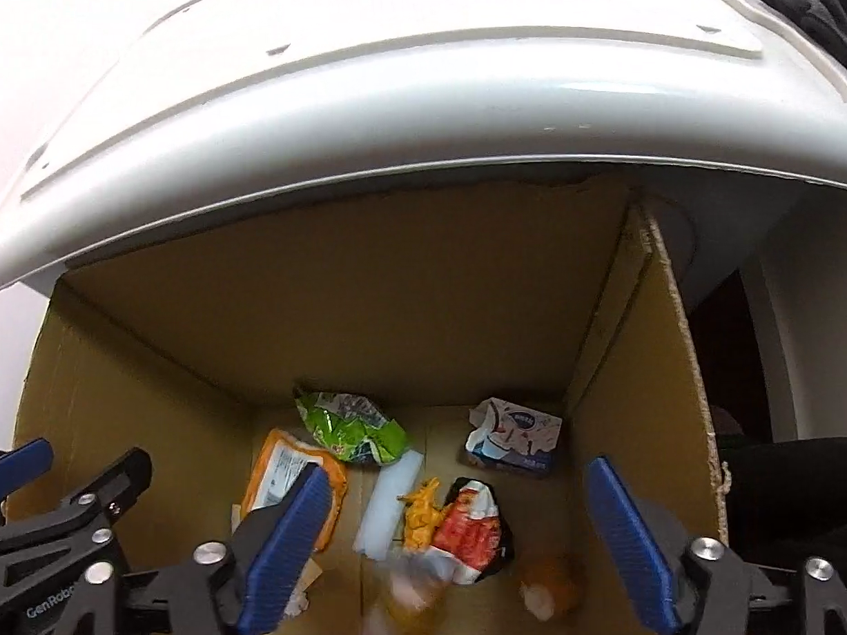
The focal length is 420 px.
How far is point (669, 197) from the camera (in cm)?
16.2
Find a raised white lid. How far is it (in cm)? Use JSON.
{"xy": [386, 99], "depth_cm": 11.8}
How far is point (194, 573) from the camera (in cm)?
6.1
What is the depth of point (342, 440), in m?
0.381
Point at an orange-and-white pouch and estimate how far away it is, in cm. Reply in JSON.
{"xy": [403, 613], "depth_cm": 35.9}
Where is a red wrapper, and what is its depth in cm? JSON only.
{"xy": [472, 526], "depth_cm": 33.7}
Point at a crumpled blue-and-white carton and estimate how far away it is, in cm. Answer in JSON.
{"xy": [512, 434], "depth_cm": 37.3}
